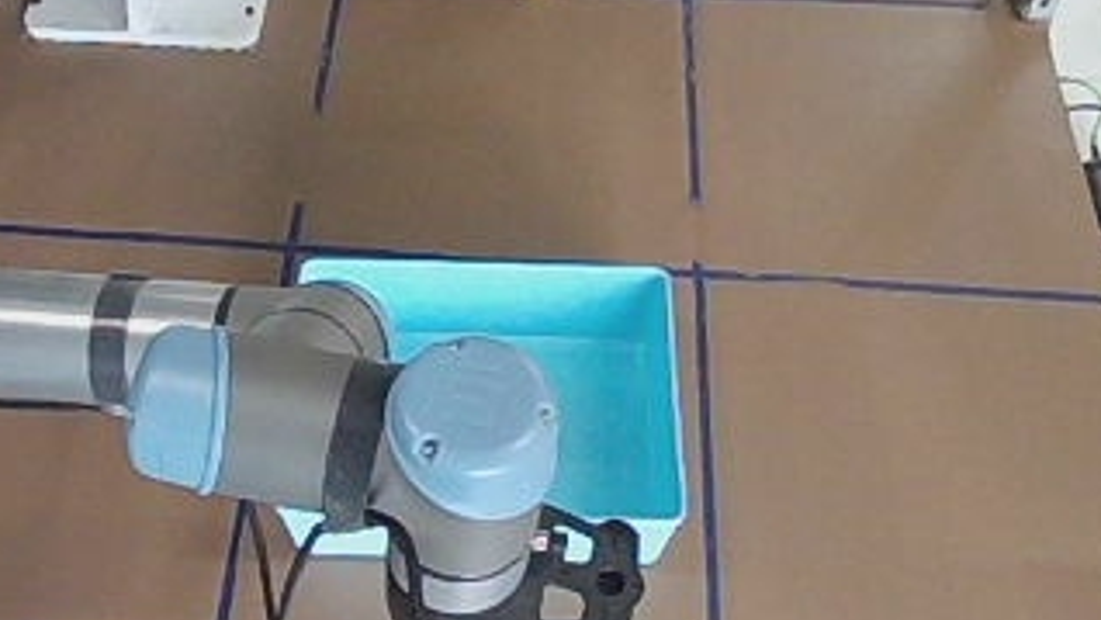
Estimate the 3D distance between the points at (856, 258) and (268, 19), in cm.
68.5
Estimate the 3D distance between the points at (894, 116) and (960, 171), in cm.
9.3
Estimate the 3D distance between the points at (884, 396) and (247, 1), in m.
0.800
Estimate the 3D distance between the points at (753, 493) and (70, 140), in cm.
77.8
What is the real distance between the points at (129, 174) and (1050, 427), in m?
0.915
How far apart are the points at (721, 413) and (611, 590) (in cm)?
50.6
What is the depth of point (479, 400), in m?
0.549
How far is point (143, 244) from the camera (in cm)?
125.9
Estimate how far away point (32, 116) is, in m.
1.354
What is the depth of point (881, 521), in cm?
108.9
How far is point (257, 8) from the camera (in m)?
1.427
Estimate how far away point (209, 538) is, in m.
1.077
